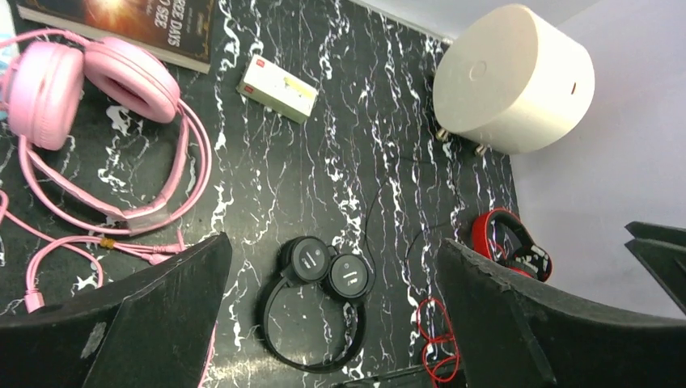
If this photo were mirrored by mistake, on which side of the pink headphones at pixel (41, 84) would the black headphones at pixel (308, 263) appear, right or left?
A. left B. right
A. left
If the arm must approach the black headphones at pixel (308, 263) from the side without crossing over the pink headphones at pixel (41, 84) in the image, should it come from the left or right?
A. right B. left
A. right
